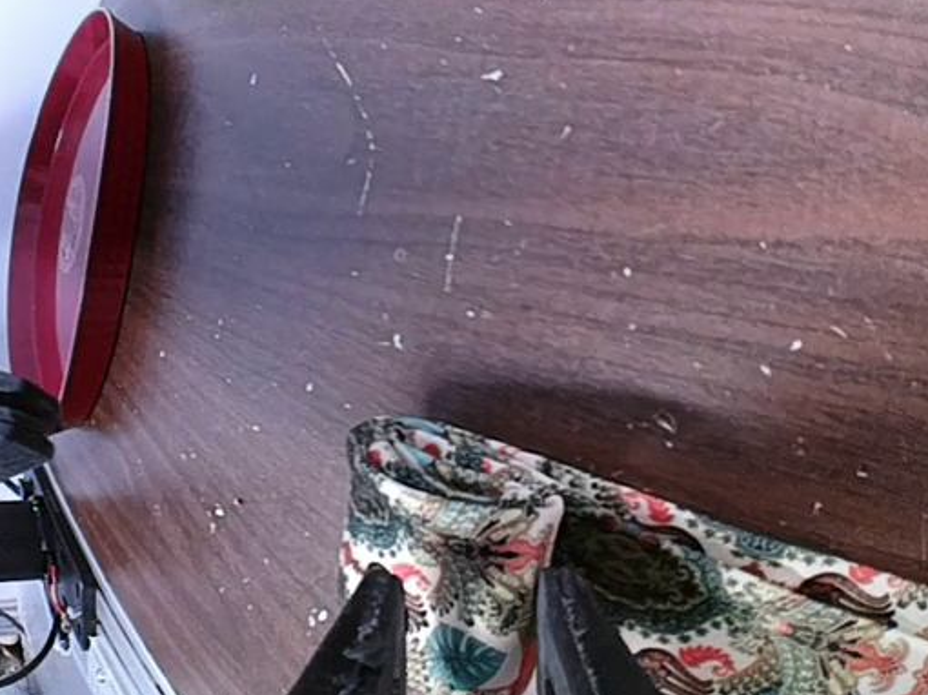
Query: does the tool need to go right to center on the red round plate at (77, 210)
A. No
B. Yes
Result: A.
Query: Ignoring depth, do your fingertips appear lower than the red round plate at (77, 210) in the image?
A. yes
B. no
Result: A.
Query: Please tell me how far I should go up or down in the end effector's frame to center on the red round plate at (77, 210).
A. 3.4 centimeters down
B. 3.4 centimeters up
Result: A.
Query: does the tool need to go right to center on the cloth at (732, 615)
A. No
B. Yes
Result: B.
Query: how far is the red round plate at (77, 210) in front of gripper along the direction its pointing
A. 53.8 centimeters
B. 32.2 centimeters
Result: B.
